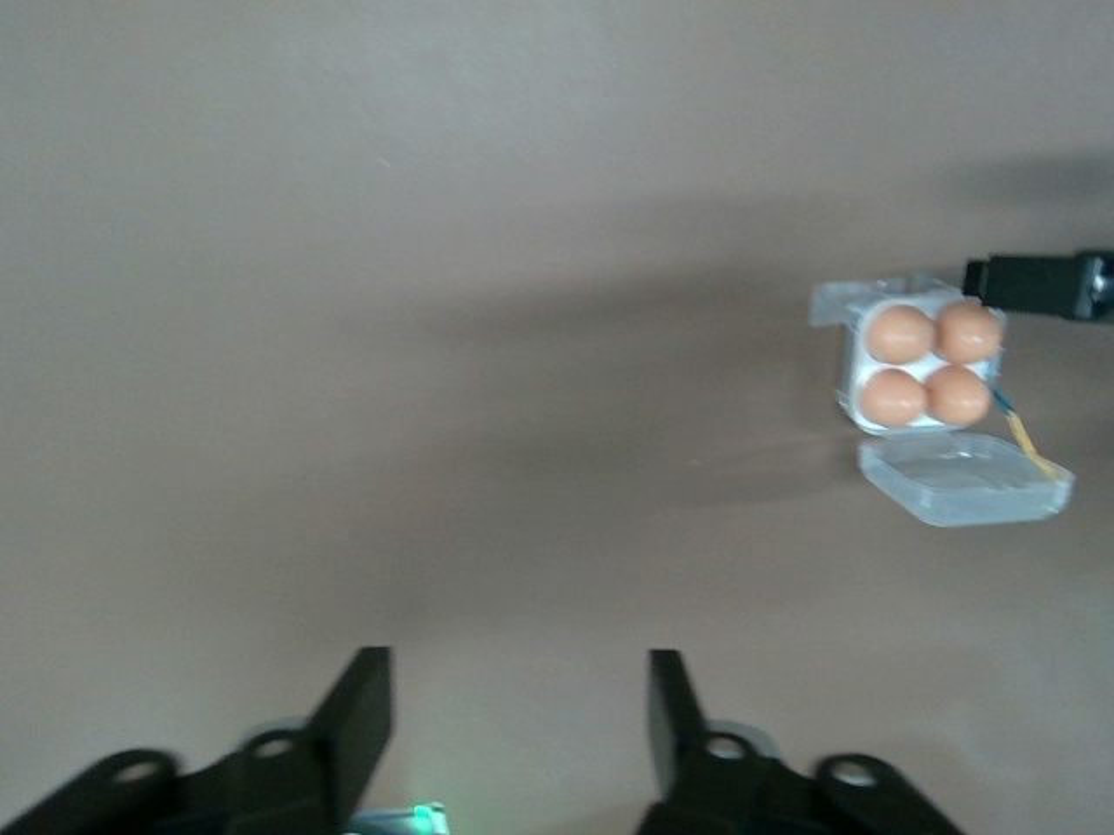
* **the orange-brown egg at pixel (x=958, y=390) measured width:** 40 mm
